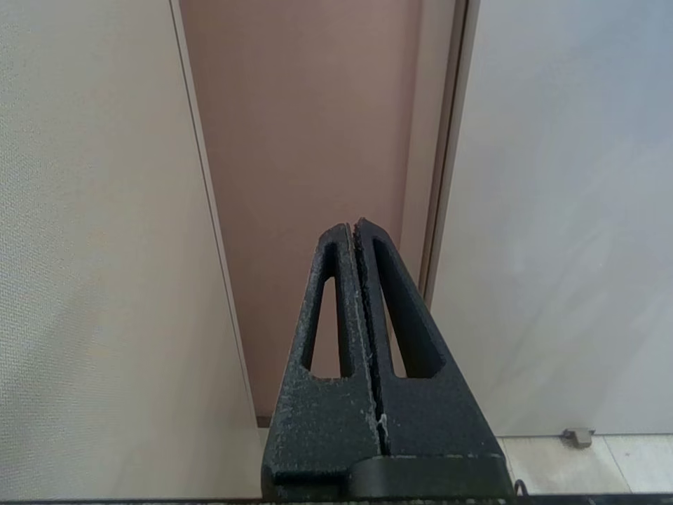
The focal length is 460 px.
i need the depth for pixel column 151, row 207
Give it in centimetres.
35.6cm or so.
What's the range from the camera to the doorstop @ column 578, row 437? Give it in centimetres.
Roughly 84.9cm from the viewpoint.
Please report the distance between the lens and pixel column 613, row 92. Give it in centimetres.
Roughly 50.3cm.
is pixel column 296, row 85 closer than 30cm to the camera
no
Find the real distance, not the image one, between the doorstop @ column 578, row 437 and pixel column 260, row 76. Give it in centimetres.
Around 82.4cm, point to point.
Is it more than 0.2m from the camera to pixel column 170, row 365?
yes
